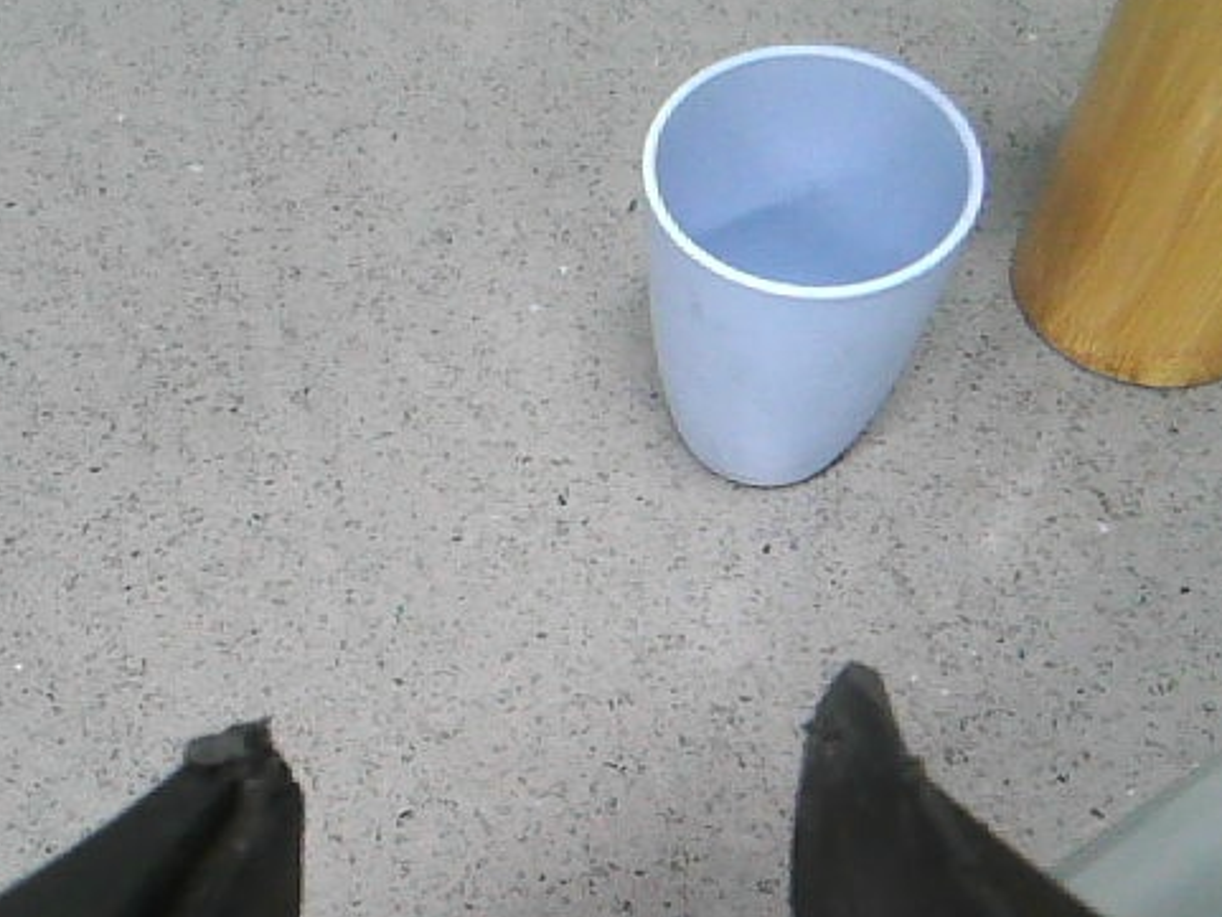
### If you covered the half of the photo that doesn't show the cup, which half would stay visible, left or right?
right

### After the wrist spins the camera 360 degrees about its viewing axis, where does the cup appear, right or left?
right

